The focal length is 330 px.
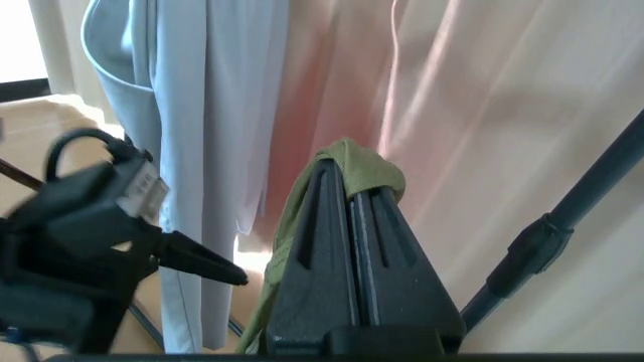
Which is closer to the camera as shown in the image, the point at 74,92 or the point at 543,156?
the point at 543,156

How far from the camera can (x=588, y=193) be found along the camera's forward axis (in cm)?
24.8

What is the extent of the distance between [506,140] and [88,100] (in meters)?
1.247

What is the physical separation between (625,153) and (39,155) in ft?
5.162

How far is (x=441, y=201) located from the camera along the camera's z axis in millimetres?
572

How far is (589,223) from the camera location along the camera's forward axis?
1.519 feet

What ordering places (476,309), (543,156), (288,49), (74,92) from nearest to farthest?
(476,309) → (543,156) → (288,49) → (74,92)

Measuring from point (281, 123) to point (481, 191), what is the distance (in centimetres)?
41.8

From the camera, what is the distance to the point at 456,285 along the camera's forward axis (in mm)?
615

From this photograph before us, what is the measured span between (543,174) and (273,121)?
51.4 centimetres

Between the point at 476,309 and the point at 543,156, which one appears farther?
the point at 543,156

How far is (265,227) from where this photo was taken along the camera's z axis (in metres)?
0.928

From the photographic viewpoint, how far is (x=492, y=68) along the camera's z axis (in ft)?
1.462

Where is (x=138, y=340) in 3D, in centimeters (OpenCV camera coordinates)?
(-46.4, 40.5, 81.2)

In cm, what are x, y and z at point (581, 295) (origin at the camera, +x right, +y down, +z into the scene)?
(41.4, 18.2, 51.0)

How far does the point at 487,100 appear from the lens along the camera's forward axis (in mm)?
465

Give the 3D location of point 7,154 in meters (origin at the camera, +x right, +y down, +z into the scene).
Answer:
(-1.131, -0.098, 1.144)

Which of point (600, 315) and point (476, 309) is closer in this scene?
point (476, 309)

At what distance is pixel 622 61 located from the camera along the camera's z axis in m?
0.369

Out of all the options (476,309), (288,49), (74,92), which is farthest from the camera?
(74,92)

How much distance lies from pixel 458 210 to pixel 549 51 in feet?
0.890

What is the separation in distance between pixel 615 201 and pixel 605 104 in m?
0.140

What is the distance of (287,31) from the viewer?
1.961 ft
